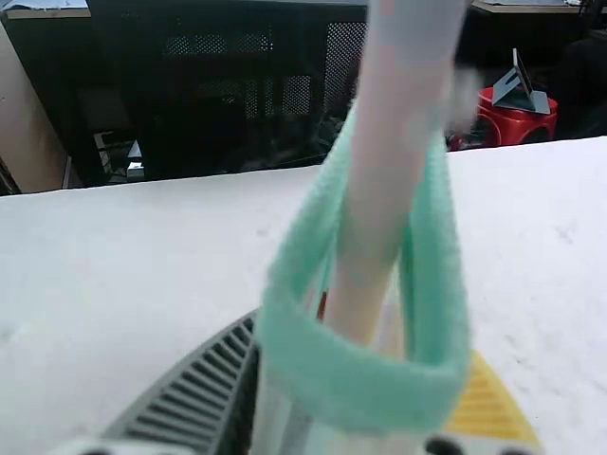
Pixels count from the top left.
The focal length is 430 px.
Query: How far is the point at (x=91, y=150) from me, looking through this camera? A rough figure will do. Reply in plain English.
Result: The depth is 1.37m.
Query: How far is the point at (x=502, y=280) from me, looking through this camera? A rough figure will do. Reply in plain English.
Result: The depth is 0.39m.
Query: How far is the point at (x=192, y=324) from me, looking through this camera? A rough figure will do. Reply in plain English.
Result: The depth is 0.34m.
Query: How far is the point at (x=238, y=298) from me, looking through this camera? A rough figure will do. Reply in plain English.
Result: The depth is 0.36m.
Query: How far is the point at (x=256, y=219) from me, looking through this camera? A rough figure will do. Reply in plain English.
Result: The depth is 0.45m.
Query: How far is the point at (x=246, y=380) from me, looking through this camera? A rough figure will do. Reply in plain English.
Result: The depth is 0.10m.
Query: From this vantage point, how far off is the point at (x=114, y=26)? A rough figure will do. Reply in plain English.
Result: The depth is 0.48m.
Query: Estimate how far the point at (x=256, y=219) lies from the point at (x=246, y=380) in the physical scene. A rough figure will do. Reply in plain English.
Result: Best guess: 0.35m.
